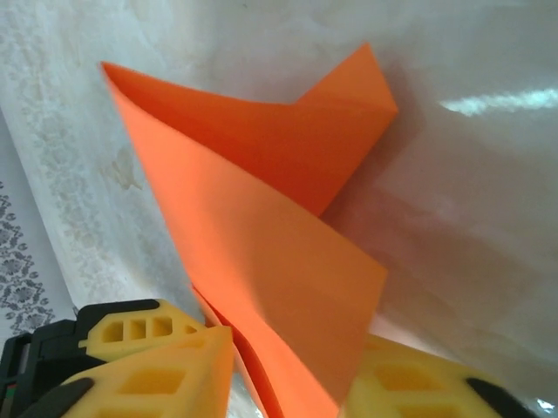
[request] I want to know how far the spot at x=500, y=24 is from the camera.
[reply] 6.1 cm
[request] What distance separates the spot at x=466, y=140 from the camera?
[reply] 7.1 cm
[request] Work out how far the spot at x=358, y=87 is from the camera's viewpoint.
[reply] 7.6 cm
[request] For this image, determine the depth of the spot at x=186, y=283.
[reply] 20.4 cm
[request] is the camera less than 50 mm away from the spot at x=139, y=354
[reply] no
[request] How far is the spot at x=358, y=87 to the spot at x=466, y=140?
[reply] 2.5 cm
